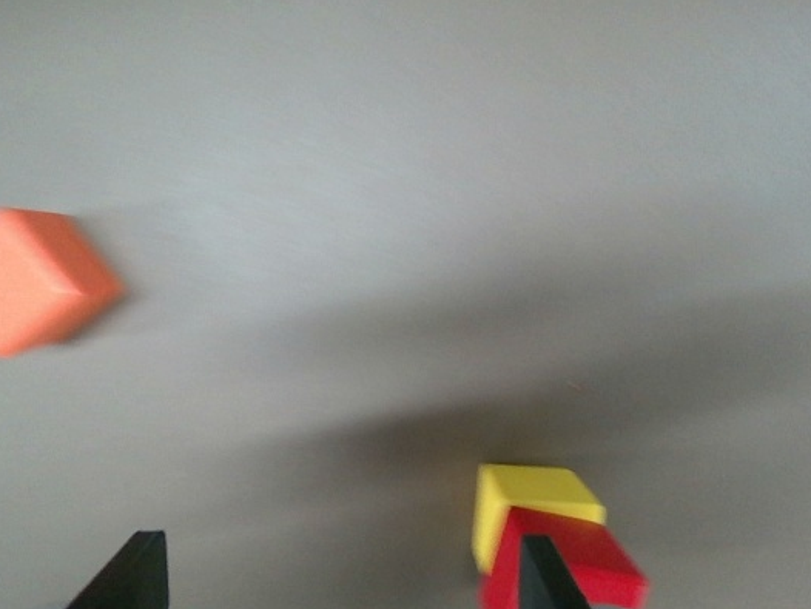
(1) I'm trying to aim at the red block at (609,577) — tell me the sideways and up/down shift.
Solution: Right 10.2 centimetres; down 4.8 centimetres
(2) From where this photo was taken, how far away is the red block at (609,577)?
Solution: 24.1 centimetres
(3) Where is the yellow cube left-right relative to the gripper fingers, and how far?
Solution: Right 9.6 centimetres
